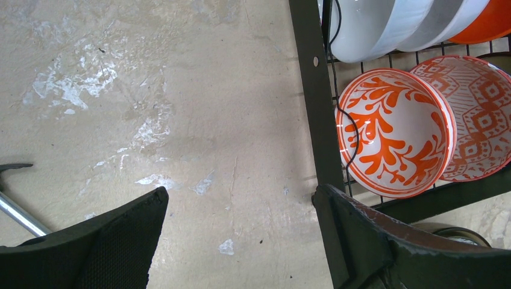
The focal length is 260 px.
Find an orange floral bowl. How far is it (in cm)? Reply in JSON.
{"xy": [396, 106], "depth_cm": 25.1}
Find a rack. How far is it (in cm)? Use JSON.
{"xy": [448, 197], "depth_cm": 26.6}
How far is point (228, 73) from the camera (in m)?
0.260
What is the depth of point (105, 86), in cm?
23.6
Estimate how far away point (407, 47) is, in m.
0.242
